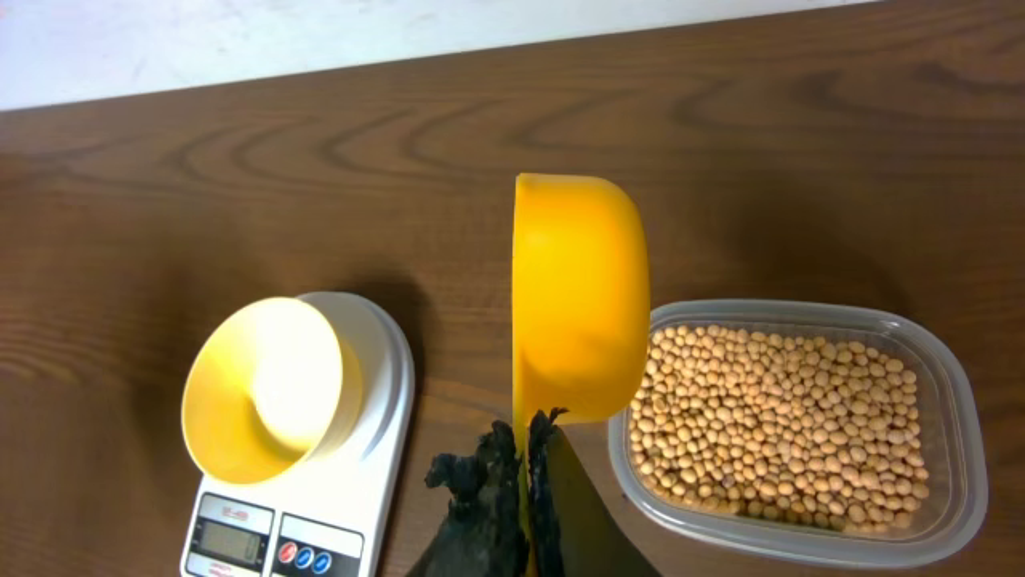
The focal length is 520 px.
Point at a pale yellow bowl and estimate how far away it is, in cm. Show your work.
Location: (273, 387)
Opposite edges: (183, 429), (347, 349)
Size in pixels = √((347 - 183)² + (429 - 349)²) = 182 px
Real size ≈ 12.1 cm
Depth = focal length · real size / size in pixels = 520 · 12.1 / 182 = 34.6 cm
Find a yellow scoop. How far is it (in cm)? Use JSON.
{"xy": [582, 302], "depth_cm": 10.9}
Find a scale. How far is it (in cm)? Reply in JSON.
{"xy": [290, 526], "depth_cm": 35.2}
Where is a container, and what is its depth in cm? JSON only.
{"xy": [916, 545], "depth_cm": 21.9}
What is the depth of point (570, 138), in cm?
43.2
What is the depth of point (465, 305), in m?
0.401
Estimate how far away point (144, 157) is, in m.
0.585
